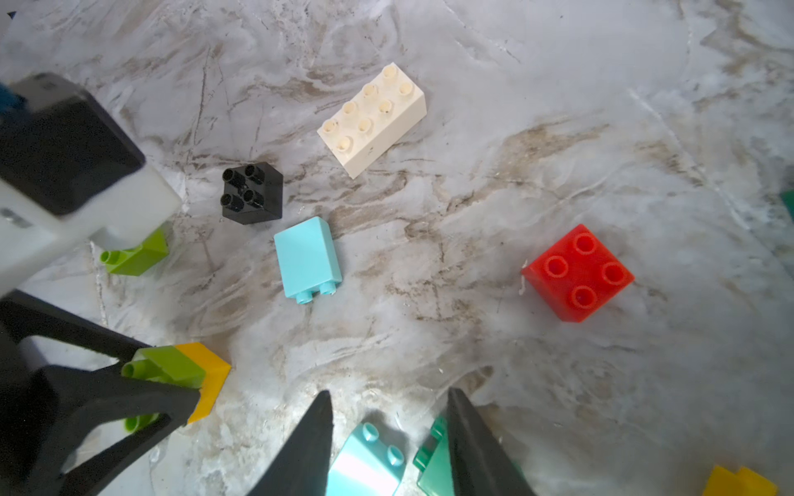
For the tool to point directly at the light blue brick at (365, 466), does it move up or down in the camera picture? Down.
What 3D move, in the hand's own frame, puts the fingertips on the red square four-stud plastic brick at (578, 273)? Right: 8.5 cm, then up: 2.0 cm, then forward: 4.8 cm.
what sideways move puts the gripper in line with the black square studded plastic brick at (253, 193)? Left: 8.7 cm.
Give the distance from the end effector fingertips to the light-blue rectangular plastic brick at (307, 257). Approximately 9.7 cm.
Where does the light blue brick at (365, 466) sit, left or right, with respect to the gripper? Left.
I'm trying to aim at the long white eight-stud plastic brick at (371, 118) — tell me the sideways and up/down shift. Left: 1.4 cm, then up: 7.7 cm.
